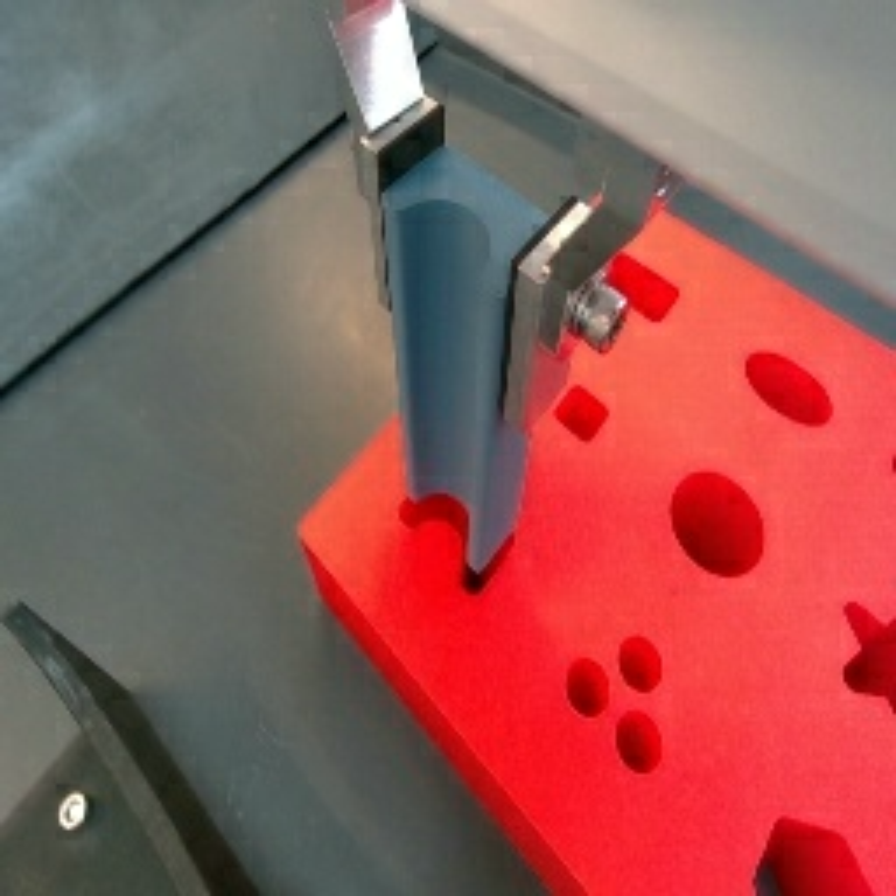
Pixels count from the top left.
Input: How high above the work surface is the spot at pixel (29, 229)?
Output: 38 mm
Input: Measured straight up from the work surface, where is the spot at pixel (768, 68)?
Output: 206 mm
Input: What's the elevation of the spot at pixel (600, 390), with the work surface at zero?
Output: 48 mm
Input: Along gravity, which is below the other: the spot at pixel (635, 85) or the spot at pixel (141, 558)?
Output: The spot at pixel (141, 558)
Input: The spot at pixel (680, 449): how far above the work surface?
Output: 48 mm
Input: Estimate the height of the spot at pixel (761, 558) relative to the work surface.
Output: 49 mm
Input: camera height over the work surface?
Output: 238 mm
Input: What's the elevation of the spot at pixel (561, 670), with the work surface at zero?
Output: 49 mm
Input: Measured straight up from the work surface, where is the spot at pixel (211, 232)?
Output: 0 mm
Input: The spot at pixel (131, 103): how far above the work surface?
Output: 52 mm
